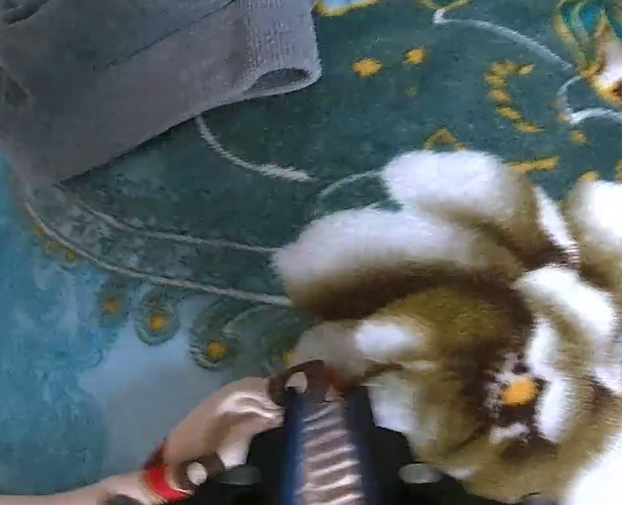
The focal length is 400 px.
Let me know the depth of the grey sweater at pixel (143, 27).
0.129 meters.

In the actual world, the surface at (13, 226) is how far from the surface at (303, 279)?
0.179 meters.

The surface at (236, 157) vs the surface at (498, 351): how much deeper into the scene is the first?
0.034 meters.

